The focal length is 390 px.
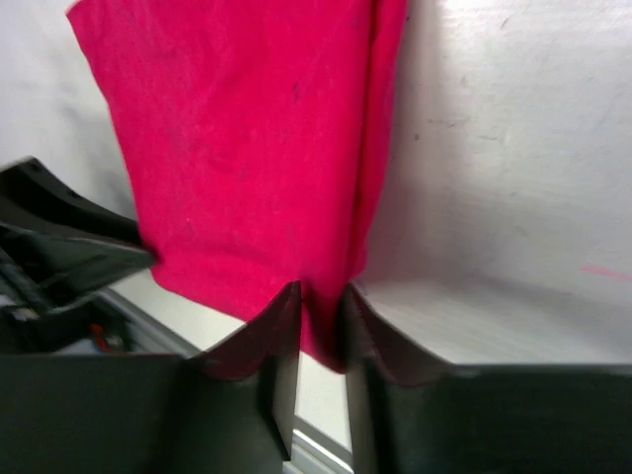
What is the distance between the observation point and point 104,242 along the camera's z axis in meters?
0.27

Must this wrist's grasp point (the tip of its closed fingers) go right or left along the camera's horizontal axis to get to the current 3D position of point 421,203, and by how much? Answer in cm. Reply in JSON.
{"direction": "right", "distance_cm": 4.2}

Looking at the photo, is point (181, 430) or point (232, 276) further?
point (232, 276)

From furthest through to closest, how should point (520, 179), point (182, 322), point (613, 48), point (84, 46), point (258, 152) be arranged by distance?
point (182, 322), point (84, 46), point (258, 152), point (520, 179), point (613, 48)

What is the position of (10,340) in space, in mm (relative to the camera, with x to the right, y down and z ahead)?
(-333, 103, 408)

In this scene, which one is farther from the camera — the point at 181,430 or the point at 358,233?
the point at 358,233

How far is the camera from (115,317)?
1.477ft

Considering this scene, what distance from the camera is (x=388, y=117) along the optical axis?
146mm

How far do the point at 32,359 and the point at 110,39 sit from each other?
0.894 feet

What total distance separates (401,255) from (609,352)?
8.5 centimetres

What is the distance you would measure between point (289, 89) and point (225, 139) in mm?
54

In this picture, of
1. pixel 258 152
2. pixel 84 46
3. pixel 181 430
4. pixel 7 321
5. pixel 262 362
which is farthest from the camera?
pixel 7 321

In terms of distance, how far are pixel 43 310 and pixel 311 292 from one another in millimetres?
232

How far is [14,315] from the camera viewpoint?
16.78 inches

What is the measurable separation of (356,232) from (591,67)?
9.2 cm

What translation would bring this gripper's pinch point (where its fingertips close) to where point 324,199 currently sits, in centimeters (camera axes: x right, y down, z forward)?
(0.2, -3.6, 1.3)

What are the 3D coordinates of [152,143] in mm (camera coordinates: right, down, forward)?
(-112, -65, 252)

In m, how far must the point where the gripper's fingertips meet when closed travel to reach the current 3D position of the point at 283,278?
0.06

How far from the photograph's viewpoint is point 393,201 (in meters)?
0.17

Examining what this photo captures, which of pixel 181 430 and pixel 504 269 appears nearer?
pixel 181 430

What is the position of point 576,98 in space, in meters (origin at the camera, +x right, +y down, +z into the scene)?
(0.077, -0.044, 0.117)

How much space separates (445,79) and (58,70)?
1.144 feet

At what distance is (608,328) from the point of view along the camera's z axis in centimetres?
13.4

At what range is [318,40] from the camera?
147 millimetres

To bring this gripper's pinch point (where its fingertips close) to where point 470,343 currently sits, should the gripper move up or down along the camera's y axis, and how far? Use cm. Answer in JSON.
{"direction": "down", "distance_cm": 2.6}

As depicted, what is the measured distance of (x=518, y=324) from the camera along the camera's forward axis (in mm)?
154

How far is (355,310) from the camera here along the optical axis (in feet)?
0.36
